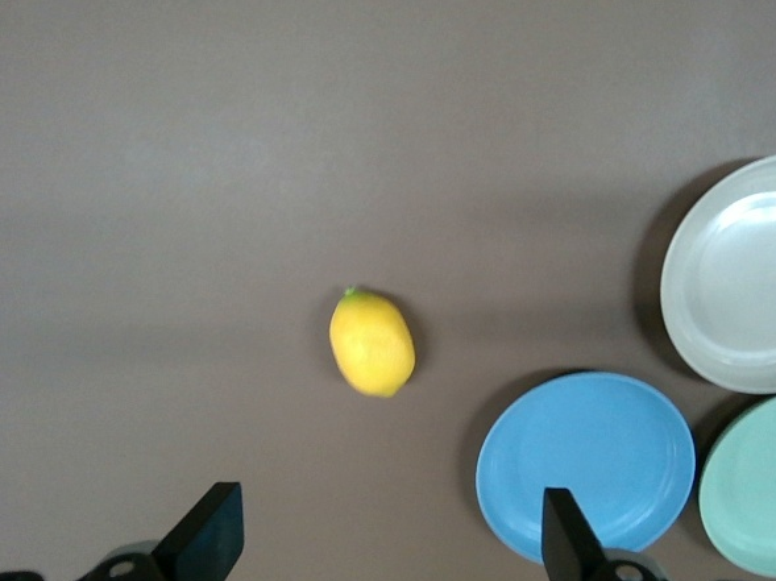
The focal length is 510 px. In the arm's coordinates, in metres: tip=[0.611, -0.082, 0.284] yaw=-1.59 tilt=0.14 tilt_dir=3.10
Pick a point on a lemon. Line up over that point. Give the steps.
Lemon: at (373, 345)
Spot straight below the gripper: (414, 315)
Gap right in the picture ≈ -0.031 m
Gap up in the picture ≈ -0.011 m
Picture right, in the arm's axes = (cos(yaw), sin(yaw)) = (cos(-1.59), sin(-1.59)) = (-0.019, -1.000)
Picture up, in the arm's axes = (-sin(yaw), cos(yaw)) = (1.000, -0.019)
Move = gap right × picture right + gap up × picture up = -0.031 × (-0.019, -1.000) + (-0.011) × (1.000, -0.019) = (-0.010, 0.031) m
Target = tip + move = (0.611, -0.082) + (-0.010, 0.031) = (0.601, -0.051) m
Distance to move = √((-0.010)² + 0.031²) = 0.033 m
Lined up before moving (within 0.02 m)? 0.033 ≥ 0.02, so no
